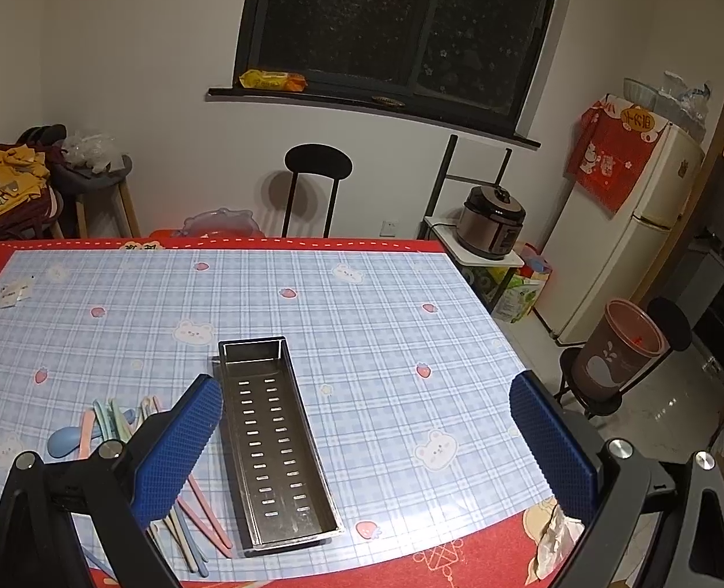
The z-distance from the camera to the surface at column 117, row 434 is 0.35 meters.
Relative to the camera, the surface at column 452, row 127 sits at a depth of 1.44 meters.
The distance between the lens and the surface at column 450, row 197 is 1.70 meters.
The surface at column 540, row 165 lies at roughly 1.70 meters from the camera.
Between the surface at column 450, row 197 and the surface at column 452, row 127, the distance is 0.37 meters.
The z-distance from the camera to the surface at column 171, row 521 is 0.29 meters.
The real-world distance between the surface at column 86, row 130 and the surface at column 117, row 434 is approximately 1.24 meters.
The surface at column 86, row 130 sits 0.94 meters from the camera.
